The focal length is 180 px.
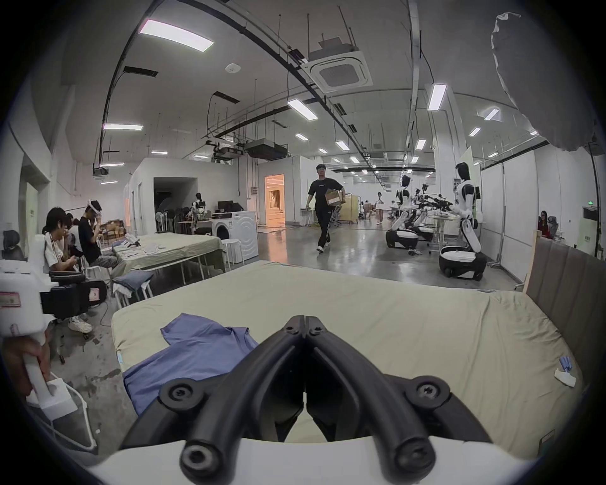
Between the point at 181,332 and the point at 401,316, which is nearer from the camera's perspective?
the point at 181,332

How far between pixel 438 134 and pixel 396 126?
319.1 centimetres

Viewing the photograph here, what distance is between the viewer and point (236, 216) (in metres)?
2.722

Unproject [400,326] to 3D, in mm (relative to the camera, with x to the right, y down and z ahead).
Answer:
(358, 307, 556)

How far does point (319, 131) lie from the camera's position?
8009 mm

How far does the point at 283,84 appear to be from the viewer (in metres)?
4.336

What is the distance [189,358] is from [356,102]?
823.4 centimetres

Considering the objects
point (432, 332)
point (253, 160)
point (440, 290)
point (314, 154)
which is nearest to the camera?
point (432, 332)

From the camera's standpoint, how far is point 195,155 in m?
7.131

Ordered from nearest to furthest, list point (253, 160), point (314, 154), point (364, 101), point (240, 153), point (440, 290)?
point (440, 290), point (364, 101), point (240, 153), point (253, 160), point (314, 154)

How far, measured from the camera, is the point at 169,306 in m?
0.672

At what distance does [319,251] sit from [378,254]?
1.188 meters

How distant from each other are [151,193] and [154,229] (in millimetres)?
1239

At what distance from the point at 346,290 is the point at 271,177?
26.723 feet

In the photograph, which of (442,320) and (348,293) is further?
(348,293)

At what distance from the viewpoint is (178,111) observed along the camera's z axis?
479.0cm

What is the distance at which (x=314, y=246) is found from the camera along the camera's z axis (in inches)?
167.65

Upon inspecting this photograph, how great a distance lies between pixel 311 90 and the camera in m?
3.135

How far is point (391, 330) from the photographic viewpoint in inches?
21.21

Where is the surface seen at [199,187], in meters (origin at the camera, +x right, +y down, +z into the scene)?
(-4.186, -2.239, 6.282)

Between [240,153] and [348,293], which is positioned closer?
[348,293]

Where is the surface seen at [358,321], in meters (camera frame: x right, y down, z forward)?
(0.209, 0.298, 0.620)

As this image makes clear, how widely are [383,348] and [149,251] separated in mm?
1937
